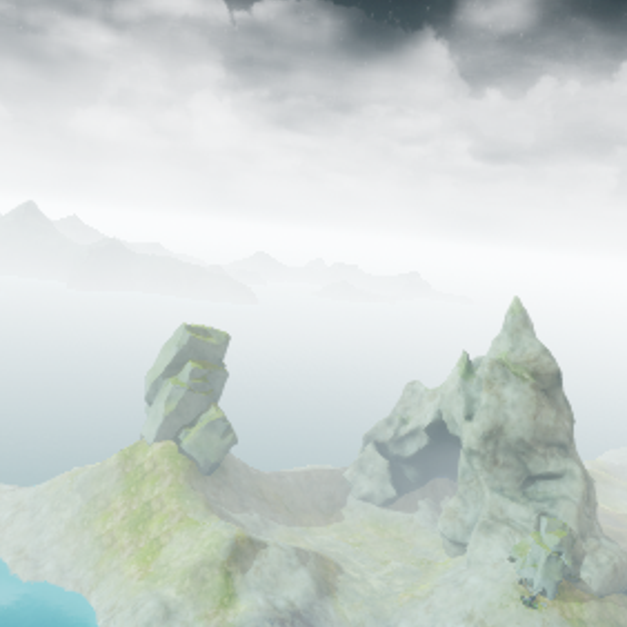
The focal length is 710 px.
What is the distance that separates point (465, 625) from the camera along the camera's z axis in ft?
216

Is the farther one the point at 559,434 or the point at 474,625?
the point at 559,434

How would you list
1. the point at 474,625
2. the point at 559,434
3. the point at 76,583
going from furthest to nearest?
the point at 559,434 → the point at 76,583 → the point at 474,625

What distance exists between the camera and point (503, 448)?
256 feet

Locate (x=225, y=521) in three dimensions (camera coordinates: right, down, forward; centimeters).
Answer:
(-976, 2397, 7860)

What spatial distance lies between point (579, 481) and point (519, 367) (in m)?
14.0

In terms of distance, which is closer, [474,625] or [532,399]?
[474,625]

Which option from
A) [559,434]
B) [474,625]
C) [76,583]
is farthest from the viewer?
[559,434]

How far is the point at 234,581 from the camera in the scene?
221 ft

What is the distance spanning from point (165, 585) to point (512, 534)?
35.7 meters

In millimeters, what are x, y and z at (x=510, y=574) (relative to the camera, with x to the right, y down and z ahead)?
(19687, 26696, 69497)

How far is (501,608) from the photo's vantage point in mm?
66474

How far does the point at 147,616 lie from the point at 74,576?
15025 millimetres

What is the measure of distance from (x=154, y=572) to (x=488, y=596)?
32.9 m

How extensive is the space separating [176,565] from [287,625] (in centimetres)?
1286

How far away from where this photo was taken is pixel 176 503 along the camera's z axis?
78031 mm

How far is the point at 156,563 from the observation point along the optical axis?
2801 inches

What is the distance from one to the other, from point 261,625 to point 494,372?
36704 mm

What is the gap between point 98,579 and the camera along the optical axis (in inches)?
2878

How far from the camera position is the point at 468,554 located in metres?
74.1

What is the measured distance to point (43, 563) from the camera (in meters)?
76.7

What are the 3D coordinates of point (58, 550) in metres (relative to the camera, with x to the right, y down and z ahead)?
(-28.03, 26.84, 77.64)
